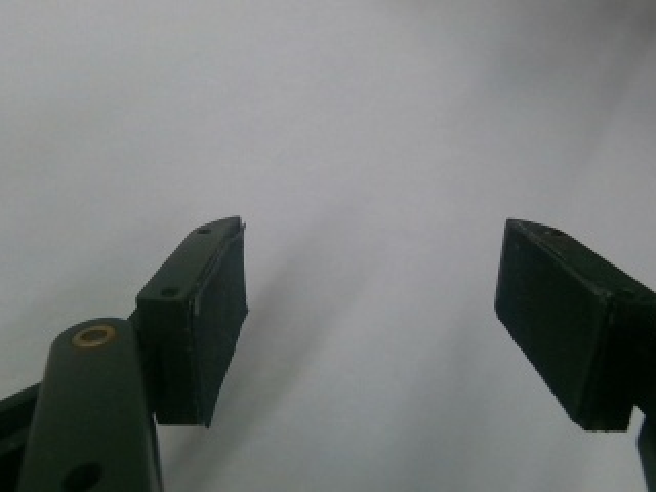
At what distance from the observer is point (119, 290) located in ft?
0.420

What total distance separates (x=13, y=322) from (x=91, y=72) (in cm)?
8.9

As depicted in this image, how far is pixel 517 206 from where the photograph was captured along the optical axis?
0.594 ft

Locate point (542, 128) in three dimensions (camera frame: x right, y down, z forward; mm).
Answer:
(99, -54, 204)

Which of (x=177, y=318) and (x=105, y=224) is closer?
(x=177, y=318)

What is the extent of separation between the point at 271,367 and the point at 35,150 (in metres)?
0.100

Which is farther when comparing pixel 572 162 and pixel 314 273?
pixel 572 162

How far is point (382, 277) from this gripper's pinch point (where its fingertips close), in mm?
40

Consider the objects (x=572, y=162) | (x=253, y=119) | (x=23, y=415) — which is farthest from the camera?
(x=572, y=162)

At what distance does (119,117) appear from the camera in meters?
0.150

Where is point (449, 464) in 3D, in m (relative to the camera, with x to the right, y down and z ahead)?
(0.037, 0.065, 0.133)

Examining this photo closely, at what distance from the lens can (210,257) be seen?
0.084m

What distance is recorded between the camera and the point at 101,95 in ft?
0.497

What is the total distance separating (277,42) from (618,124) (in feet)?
0.563

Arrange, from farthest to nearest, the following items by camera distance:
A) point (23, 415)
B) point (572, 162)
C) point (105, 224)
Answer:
point (572, 162) > point (105, 224) > point (23, 415)

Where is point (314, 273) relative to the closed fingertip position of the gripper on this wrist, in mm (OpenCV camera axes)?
(-15, 3, 33)

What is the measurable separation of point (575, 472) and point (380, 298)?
0.274ft

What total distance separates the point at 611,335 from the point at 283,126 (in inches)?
5.10

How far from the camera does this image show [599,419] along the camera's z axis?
74 mm

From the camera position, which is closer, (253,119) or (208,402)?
(208,402)

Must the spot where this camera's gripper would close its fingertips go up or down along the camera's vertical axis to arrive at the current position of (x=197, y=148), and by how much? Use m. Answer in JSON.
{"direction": "up", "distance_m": 0.040}

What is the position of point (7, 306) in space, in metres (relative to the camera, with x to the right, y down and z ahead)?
(-0.087, 0.016, 0.119)

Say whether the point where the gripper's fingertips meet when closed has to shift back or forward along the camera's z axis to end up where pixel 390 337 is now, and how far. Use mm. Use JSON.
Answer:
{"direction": "forward", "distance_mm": 31}

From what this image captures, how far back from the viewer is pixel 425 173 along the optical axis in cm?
17.5

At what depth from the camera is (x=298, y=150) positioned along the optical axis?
0.164 m

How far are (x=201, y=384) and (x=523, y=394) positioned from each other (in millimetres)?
117

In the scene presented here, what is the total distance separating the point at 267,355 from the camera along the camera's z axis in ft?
0.431
